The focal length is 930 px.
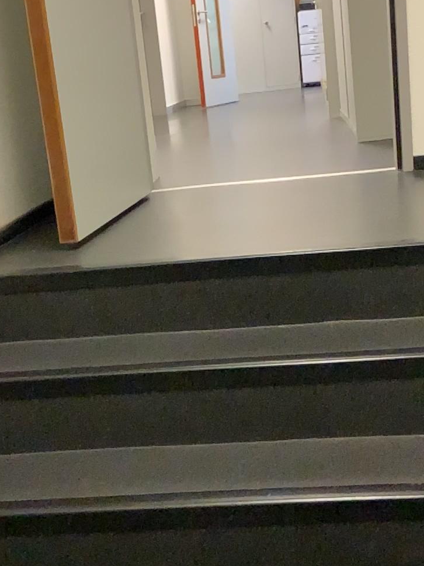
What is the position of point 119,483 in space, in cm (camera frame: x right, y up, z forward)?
(-18, -39, 180)

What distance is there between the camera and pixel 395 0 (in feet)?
9.95

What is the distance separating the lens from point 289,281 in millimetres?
2138

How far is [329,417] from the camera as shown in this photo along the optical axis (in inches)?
74.6

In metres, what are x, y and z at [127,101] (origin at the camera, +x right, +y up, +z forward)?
(-0.27, 0.59, 3.02)

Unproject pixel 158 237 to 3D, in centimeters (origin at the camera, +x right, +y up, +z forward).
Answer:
(-14, 12, 248)

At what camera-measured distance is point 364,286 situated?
213cm

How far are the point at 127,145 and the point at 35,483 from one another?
141cm

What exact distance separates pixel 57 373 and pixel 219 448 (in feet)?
1.25

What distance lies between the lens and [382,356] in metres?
1.90

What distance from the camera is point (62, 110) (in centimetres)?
239

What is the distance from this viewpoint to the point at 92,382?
1.96 meters

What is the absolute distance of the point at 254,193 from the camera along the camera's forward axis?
302 cm

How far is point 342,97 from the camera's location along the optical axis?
476cm
